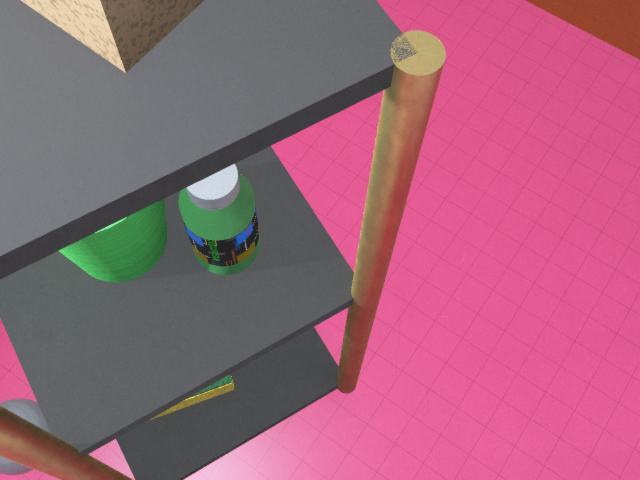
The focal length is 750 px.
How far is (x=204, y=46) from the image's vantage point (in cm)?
26.5

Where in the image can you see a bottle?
(222, 221)

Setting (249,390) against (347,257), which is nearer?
(249,390)

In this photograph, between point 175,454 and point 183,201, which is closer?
point 183,201

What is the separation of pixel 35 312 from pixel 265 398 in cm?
28.0

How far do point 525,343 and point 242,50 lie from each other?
559 millimetres

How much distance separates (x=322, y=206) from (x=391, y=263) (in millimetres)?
97

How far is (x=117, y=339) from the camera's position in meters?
0.47

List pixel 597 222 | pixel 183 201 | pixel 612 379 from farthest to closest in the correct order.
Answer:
pixel 597 222 > pixel 612 379 > pixel 183 201

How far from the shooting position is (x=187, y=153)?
0.809 ft

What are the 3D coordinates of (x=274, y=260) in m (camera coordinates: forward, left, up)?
(0.496, 0.030, -0.014)

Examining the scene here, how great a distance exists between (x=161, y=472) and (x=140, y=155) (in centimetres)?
49.7

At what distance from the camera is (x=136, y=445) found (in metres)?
0.68

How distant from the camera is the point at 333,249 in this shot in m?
0.50

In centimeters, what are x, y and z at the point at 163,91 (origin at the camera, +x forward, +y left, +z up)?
(25.6, 5.4, 5.1)

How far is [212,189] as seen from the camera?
1.349ft

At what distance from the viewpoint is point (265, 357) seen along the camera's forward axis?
0.72 meters

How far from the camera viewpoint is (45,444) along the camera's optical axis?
0.38 meters
